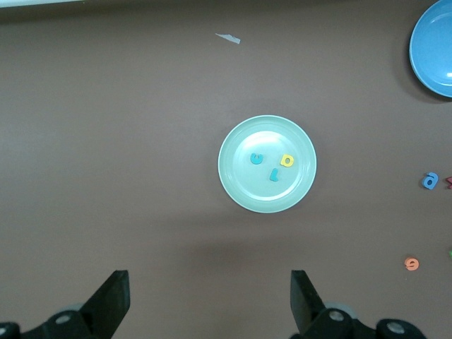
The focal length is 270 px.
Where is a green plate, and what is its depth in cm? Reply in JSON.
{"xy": [267, 160], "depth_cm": 57.0}
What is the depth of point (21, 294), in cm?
61.2
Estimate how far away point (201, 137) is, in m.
0.578
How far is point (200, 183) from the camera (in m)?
0.583
